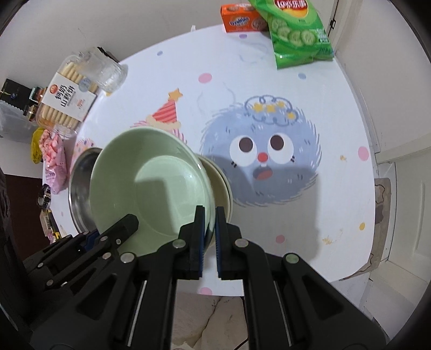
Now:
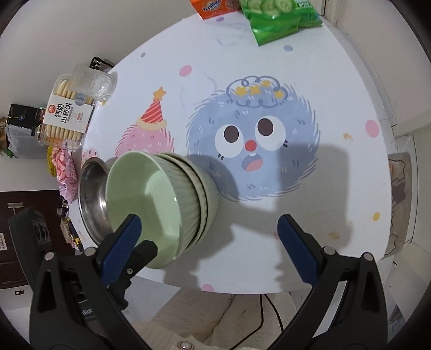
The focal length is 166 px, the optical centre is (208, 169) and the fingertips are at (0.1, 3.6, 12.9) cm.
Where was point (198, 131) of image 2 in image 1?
[214, 138]
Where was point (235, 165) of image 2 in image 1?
[247, 174]
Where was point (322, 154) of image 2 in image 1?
[321, 171]
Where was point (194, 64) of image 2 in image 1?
[214, 73]
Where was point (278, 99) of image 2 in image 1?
[290, 120]
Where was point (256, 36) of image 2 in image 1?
[277, 60]
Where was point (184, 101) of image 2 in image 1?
[201, 106]
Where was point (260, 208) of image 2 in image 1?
[266, 214]
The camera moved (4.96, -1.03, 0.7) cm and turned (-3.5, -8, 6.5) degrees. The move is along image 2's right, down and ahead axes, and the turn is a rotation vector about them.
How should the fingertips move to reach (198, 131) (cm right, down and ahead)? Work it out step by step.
Same point in image 1: (214, 138)
Lens distortion: small
Corrected for the turn = (214, 138) rotated by (3.5, 8, -6.5) degrees = (233, 125)
Disparity in x = 233 - 198 = 35 px
Pixels from centre = 233 - 208 = 25 px
Depth = (focal length · move right - pixels from centre · move ahead) / disparity = (166 · 4.96 - 25 · 0.7) / 35 = (823.36 - 17.5) / 35 = 805.86 / 35 = 23.0 cm
Right of the camera = (x - centre x) · depth / focal length = (198 - 208) · 23.0 / 166 = -1.4 cm
Down from the camera = (y - centre y) · depth / focal length = (131 - 169) · 23.0 / 166 = -5.3 cm
From the fingertips = (right, down, depth) - fingertips = (-1.4, -5.3, 23.0) - (0.1, 3.6, 12.9) = (-1.5, -8.9, 10.1) cm
Between the fingers? no
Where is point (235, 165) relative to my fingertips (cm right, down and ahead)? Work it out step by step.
Same point in image 1: (247, 174)
Lens distortion: small
Corrected for the turn = (247, 174) rotated by (3.5, 8, -6.5) degrees = (272, 158)
Disparity in x = 272 - 235 = 37 px
Pixels from centre = 272 - 208 = 64 px
Depth = (focal length · move right - pixels from centre · move ahead) / disparity = (166 · 4.96 - 64 · 0.7) / 37 = (823.36 - 44.8) / 37 = 778.56 / 37 = 21.0 cm
Right of the camera = (x - centre x) · depth / focal length = (235 - 208) · 21.0 / 166 = 3.4 cm
Down from the camera = (y - centre y) · depth / focal length = (165 - 169) · 21.0 / 166 = -0.5 cm
From the fingertips = (right, down, depth) - fingertips = (3.4, -0.5, 21.0) - (0.1, 3.6, 12.9) = (3.3, -4.1, 8.1) cm
Between the fingers? no
